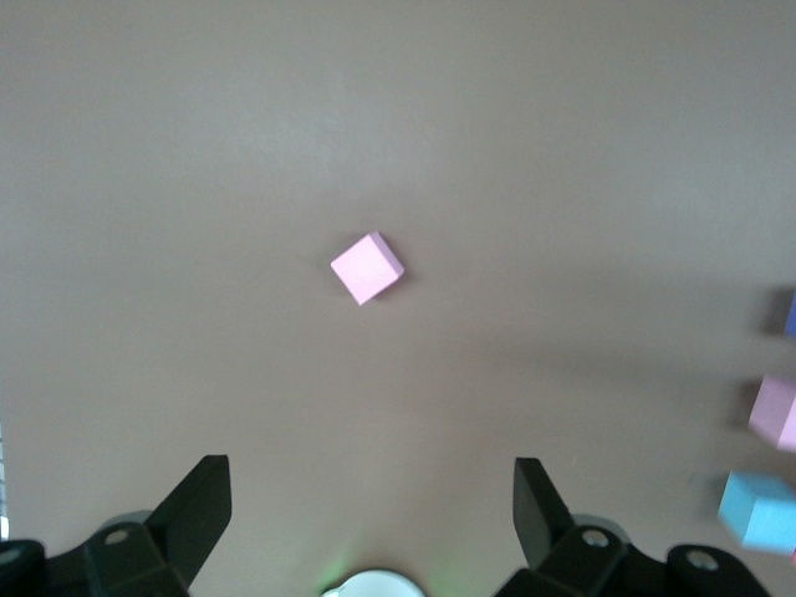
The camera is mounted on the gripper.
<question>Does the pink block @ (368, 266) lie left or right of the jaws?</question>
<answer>left</answer>
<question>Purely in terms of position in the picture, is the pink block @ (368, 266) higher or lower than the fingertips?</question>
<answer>higher</answer>
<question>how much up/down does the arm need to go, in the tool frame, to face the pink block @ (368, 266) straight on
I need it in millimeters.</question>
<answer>70 up</answer>
